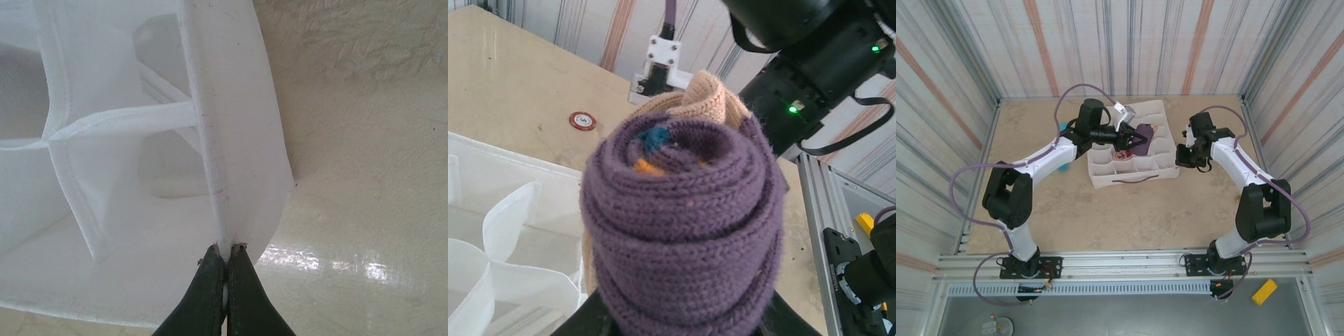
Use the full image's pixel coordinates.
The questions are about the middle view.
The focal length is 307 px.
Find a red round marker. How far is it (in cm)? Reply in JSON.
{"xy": [583, 120], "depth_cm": 46.4}
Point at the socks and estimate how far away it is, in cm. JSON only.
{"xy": [684, 229], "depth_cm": 5.2}
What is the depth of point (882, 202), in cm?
68.6
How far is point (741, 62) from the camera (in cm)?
59.5
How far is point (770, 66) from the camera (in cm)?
21.2
